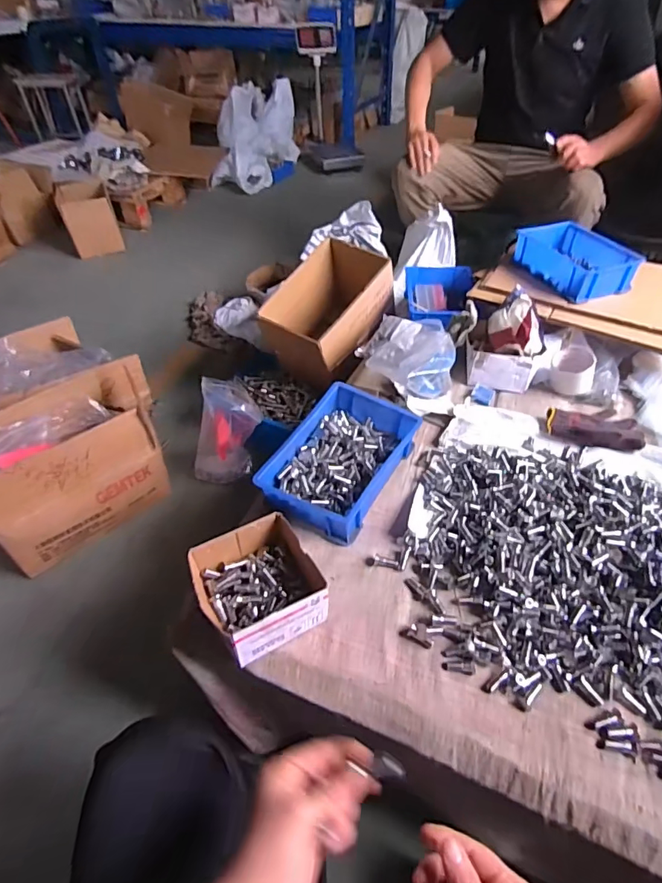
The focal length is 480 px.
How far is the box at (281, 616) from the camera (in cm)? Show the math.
Edge pixels: (226, 533), (288, 643)
Actual size ~ 16.8 cm
Size in the image = sqrt((288 - 226)**2 + (643 - 533)**2) = 126 px
Depth = focal length * actual size / size in the image = 480 * 16.8 / 126 = 64.0 cm
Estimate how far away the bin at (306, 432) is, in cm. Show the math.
Edge pixels: (375, 396), (294, 520)
Actual size ~ 24.7 cm
Size in the image = sqrt((375 - 294)**2 + (520 - 396)**2) = 148 px
Depth = focal length * actual size / size in the image = 480 * 24.7 / 148 = 80.1 cm
